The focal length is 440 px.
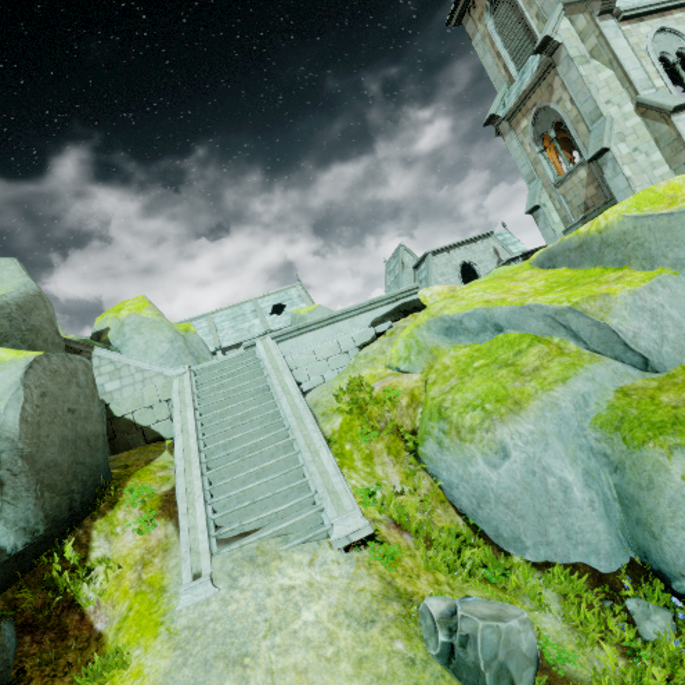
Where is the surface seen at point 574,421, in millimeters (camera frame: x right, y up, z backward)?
(4148, -1394, -8127)

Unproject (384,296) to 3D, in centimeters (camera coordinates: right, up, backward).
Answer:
(135, 153, -1461)

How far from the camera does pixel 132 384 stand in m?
12.5

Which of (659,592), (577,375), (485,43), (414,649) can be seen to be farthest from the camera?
(485,43)

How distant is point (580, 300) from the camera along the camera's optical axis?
9.40 m

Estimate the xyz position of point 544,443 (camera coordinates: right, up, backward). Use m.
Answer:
(3.55, -1.76, -8.01)

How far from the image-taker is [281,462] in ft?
30.9

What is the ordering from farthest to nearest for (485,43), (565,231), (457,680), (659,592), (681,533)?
(485,43) > (565,231) > (659,592) > (681,533) > (457,680)

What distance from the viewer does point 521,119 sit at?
19.4m

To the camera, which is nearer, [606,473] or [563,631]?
[563,631]

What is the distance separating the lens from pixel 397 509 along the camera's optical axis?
8.35 m

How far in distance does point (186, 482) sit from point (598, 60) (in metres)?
19.5

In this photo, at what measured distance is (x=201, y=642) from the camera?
6292 mm

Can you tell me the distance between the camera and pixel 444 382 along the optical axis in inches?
402

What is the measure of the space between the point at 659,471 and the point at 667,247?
5.23m

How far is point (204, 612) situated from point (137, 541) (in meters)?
2.28

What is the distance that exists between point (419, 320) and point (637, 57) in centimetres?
1286

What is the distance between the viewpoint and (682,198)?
31.8 feet

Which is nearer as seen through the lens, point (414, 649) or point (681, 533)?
point (414, 649)

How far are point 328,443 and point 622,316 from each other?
21.6 feet

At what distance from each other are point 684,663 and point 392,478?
16.4ft

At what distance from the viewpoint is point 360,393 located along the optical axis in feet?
37.2

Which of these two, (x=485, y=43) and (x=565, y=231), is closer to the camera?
(x=565, y=231)
